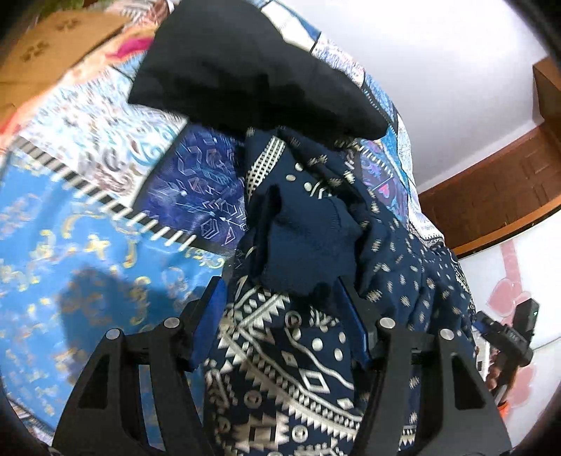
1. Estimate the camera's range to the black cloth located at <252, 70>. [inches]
5.3 in
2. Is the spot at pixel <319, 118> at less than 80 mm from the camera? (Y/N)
N
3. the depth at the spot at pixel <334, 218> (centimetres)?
16.0 cm
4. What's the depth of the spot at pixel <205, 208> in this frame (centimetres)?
15.3 cm
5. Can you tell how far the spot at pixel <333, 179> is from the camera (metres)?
0.183 m
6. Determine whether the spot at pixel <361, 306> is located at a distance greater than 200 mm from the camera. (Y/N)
N
